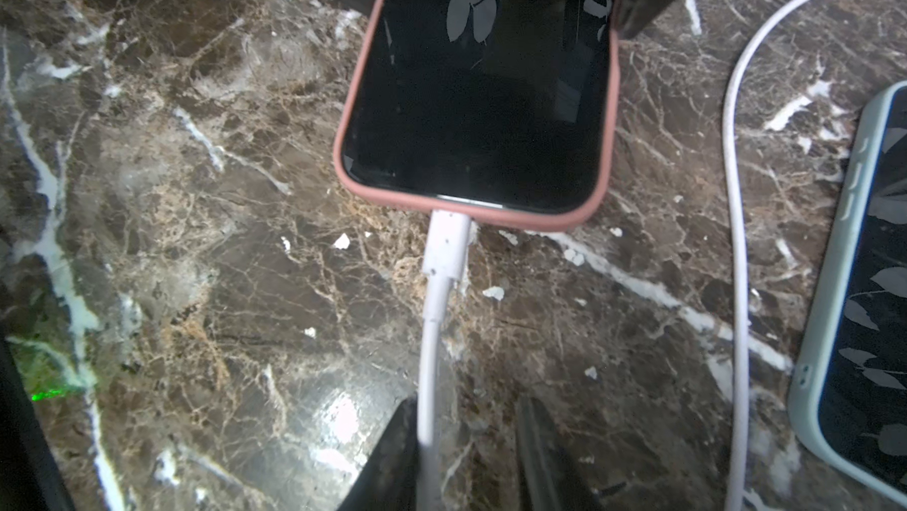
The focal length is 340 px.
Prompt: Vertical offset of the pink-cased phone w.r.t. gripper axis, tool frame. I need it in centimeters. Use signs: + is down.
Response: -7.8

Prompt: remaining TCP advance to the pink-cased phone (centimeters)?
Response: 3.4

